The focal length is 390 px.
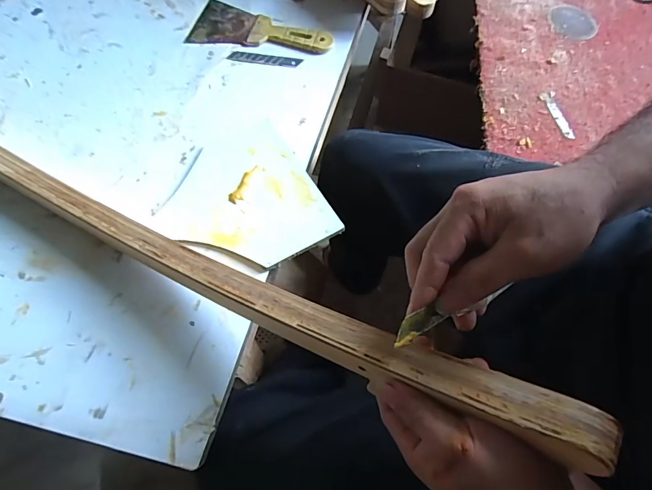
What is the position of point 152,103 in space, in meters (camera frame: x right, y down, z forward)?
(-0.221, -0.180, 0.527)

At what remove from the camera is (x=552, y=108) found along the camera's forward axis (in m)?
0.646

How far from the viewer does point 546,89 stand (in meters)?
0.663

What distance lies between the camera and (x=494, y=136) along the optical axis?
61.0 cm

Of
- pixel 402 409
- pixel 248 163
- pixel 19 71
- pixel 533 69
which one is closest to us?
pixel 402 409

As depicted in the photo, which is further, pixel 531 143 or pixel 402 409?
pixel 531 143

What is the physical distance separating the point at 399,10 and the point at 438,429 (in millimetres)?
567

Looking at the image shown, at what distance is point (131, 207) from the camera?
0.454 m

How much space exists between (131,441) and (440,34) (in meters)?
1.082

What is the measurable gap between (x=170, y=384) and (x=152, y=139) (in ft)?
0.983

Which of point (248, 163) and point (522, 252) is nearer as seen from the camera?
point (522, 252)

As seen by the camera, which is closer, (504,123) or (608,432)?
(608,432)

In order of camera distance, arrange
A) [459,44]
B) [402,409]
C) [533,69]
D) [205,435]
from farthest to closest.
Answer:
[459,44]
[533,69]
[205,435]
[402,409]

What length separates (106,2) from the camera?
2.035 feet

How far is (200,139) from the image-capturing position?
0.502 meters

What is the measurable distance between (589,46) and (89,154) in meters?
0.838

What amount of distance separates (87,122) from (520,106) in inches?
24.86

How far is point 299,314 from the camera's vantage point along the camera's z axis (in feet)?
0.986

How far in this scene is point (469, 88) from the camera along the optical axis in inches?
37.22

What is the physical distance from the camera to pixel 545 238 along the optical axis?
217 mm

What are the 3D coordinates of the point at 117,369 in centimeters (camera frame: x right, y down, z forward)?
(-19.6, 11.8, 37.5)

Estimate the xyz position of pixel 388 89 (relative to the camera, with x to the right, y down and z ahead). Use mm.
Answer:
(160, -394, 1017)

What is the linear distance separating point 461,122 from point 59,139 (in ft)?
2.999
